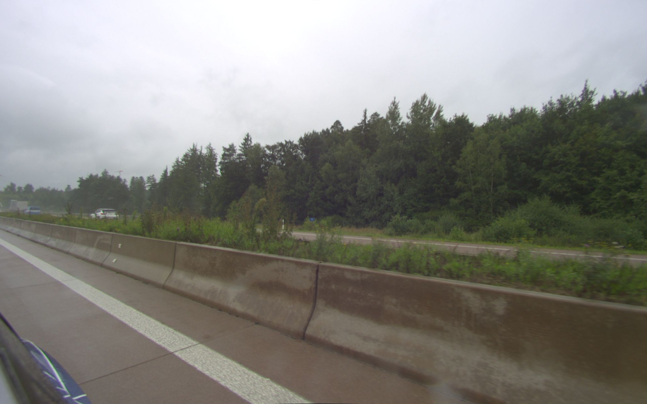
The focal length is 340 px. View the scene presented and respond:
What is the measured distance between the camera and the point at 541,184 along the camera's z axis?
1420 inches

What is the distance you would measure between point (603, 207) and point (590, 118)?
37.6ft

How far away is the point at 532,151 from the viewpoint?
3908 cm

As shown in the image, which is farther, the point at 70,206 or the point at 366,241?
the point at 70,206

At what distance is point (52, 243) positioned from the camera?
12331 mm

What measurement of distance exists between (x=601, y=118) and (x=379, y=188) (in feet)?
85.1

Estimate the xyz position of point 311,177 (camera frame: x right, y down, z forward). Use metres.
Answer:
(-1.31, -4.44, 64.55)

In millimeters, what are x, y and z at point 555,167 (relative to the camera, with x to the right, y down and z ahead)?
(25322, -3445, 35973)

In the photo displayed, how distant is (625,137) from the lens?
110 ft

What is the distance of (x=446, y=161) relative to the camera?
43.7 m

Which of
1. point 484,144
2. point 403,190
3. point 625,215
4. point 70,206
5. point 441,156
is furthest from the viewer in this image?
point 403,190

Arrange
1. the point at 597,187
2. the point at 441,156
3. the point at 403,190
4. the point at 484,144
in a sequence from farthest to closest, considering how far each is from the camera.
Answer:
the point at 403,190 → the point at 441,156 → the point at 484,144 → the point at 597,187

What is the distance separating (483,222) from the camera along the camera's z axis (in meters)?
37.9

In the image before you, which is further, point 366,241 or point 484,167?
point 484,167

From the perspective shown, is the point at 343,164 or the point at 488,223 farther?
the point at 343,164

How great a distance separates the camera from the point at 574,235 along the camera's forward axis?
2354 cm

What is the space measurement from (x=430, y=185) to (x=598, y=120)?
1890 cm

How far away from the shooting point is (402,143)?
152ft

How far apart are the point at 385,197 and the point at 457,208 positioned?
9582 mm

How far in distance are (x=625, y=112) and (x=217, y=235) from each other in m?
47.4

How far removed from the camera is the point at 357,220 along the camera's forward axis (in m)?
53.0

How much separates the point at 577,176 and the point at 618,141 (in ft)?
16.8

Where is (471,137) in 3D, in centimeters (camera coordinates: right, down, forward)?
(2003, -804, 4397)
